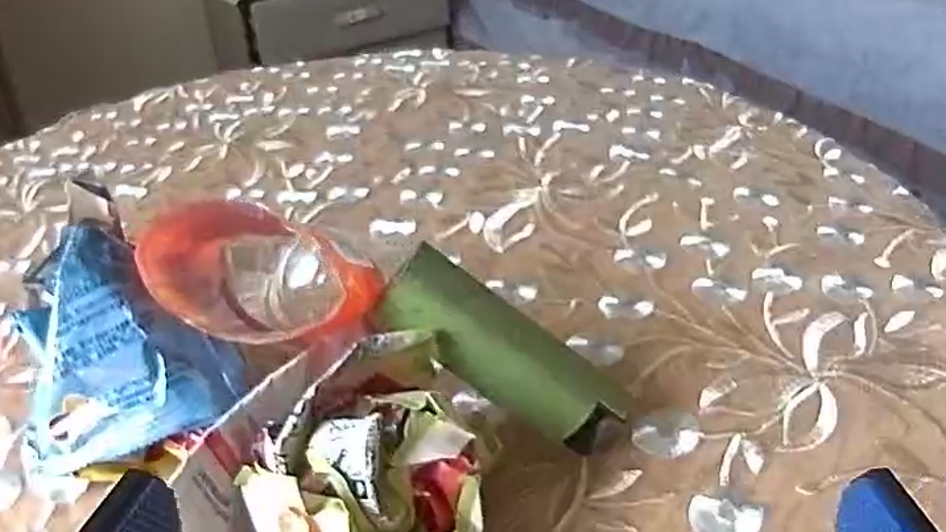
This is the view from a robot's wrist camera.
Knock the orange plastic bottle at [248, 277] into the green tube: which way does the green tube go on camera, left or right? right
If each object's y is its pixel distance from the top edge of the image, which is farther from zero, the orange plastic bottle at [248, 277] or the crumpled yellow-red wrapper? the crumpled yellow-red wrapper
If the green tube and the orange plastic bottle at [248, 277] were both pushed leftward across the camera's view, which of the orange plastic bottle at [248, 277] or the green tube would be in the lead? the orange plastic bottle
